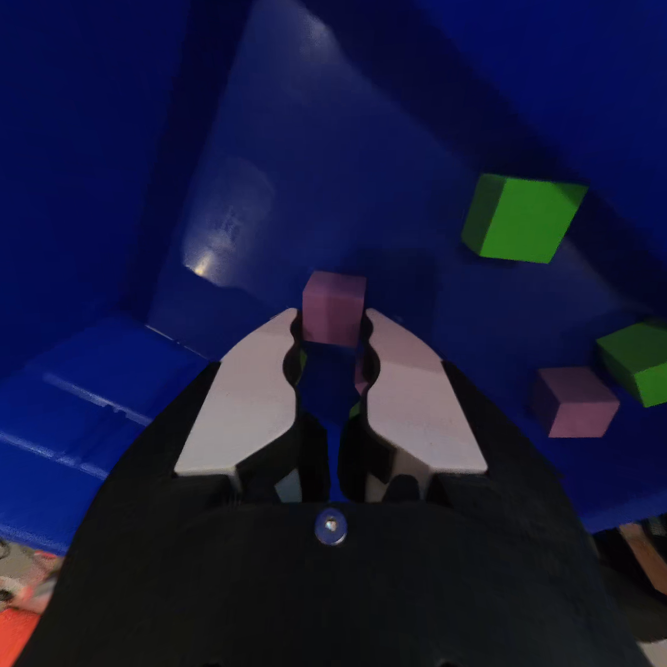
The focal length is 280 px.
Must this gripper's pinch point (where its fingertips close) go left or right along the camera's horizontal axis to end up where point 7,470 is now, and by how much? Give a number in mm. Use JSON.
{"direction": "left", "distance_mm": 120}

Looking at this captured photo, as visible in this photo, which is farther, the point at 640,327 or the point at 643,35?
the point at 640,327

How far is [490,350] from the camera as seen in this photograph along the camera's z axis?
152mm

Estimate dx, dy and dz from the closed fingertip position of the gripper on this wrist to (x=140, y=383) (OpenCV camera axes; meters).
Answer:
(-0.101, 0.036, 0.004)

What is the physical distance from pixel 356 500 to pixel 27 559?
86.1 cm

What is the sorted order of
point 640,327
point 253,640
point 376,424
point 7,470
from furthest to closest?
point 640,327 → point 7,470 → point 376,424 → point 253,640

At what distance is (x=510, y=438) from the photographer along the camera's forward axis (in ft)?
0.224

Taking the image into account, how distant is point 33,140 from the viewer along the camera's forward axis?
3.04 inches

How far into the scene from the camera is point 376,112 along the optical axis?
0.102 metres

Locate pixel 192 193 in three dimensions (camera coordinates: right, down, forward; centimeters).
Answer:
(-6.3, -6.3, 12.5)

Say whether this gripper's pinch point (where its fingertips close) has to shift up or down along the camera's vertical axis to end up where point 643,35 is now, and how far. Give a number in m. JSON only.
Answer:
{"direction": "up", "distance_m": 0.080}

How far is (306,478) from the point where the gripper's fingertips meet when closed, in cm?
9.2

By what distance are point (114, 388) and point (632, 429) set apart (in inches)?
10.61

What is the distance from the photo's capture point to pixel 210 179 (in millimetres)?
121

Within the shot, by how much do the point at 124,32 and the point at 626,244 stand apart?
19.1 centimetres

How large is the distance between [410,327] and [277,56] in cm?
12.3

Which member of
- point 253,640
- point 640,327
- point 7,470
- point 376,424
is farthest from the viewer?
point 640,327

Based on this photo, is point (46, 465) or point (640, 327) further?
point (640, 327)

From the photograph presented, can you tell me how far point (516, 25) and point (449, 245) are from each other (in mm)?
68

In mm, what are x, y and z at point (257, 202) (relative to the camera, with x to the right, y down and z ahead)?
(-34, -58, 124)

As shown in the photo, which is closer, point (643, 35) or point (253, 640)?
point (253, 640)

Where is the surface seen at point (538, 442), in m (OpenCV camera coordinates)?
(0.134, 0.071, 0.182)

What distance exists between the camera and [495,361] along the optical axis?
0.156 metres

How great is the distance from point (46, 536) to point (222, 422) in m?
0.092

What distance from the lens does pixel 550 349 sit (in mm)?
148

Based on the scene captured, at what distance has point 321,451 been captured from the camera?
176 mm

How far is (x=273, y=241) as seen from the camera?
13.3 centimetres
